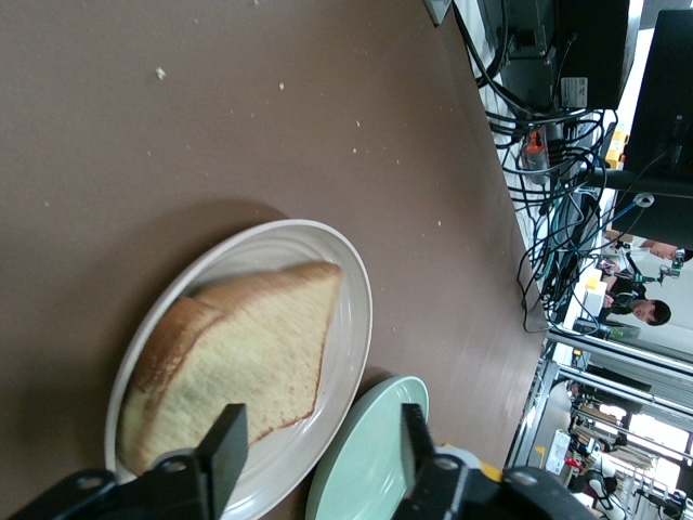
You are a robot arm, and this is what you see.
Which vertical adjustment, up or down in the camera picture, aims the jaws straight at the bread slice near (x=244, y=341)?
Up.
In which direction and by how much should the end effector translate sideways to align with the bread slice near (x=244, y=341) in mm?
47 mm left.
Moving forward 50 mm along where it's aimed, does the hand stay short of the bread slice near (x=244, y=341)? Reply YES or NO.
YES.
